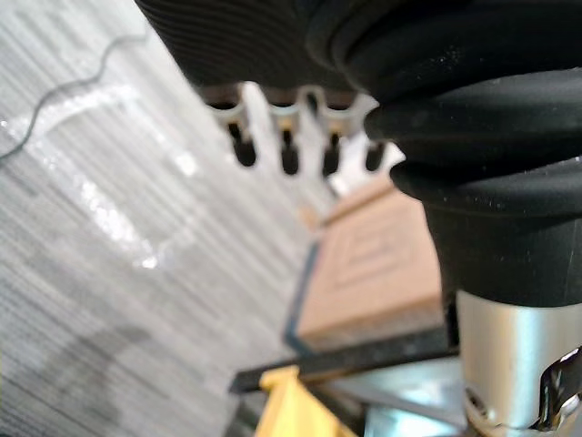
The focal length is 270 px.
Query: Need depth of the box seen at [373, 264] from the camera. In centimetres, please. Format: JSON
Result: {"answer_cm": 76}
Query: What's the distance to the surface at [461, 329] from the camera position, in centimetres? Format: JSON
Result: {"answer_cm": 9}
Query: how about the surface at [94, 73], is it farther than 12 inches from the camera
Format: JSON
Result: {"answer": true}
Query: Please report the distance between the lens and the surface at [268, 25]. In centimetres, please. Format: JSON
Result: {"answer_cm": 6}
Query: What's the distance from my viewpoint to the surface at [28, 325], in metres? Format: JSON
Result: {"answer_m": 0.46}
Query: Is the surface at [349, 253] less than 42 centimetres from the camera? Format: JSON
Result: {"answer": false}
